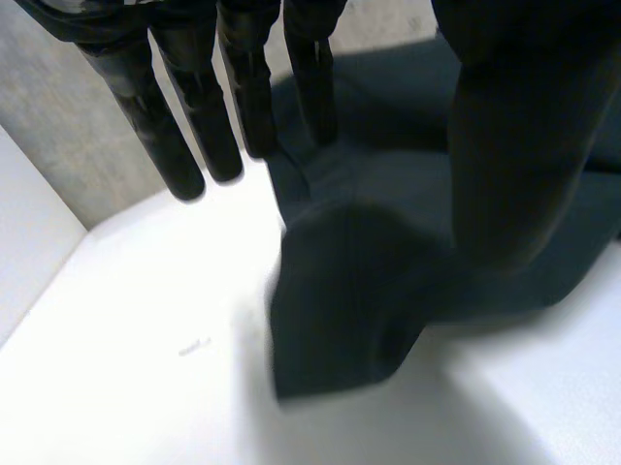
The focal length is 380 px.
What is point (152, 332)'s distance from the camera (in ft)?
0.978

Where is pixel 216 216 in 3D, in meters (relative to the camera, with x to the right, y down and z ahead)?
(-0.119, -0.024, 0.481)

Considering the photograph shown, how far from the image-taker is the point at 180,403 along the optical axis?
0.219 metres

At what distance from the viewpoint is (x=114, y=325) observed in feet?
1.108

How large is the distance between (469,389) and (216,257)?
266 mm

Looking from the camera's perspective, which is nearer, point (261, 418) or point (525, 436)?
point (525, 436)

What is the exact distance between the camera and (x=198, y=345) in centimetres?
25.9

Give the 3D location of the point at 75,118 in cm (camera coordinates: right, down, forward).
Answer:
(-42.9, -21.3, 68.7)

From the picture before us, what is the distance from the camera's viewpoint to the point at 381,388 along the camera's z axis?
0.178 meters

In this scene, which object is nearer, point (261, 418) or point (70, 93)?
point (261, 418)

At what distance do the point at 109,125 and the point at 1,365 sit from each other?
47.1 cm

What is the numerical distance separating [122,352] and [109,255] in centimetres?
29.0

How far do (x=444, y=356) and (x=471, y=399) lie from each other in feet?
0.080

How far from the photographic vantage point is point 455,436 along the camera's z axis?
14.9 centimetres

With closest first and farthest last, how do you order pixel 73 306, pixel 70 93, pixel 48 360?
1. pixel 48 360
2. pixel 73 306
3. pixel 70 93

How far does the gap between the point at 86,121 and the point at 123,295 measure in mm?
465

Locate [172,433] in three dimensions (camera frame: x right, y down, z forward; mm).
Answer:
(-74, 106, 202)

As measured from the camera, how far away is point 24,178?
25.21 inches

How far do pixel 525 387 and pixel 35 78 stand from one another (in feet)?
2.690

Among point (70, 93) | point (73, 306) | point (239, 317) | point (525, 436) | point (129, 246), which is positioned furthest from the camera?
point (70, 93)

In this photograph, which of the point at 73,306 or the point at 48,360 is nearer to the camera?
the point at 48,360

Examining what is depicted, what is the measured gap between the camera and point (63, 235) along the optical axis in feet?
2.186

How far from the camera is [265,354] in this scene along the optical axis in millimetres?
226
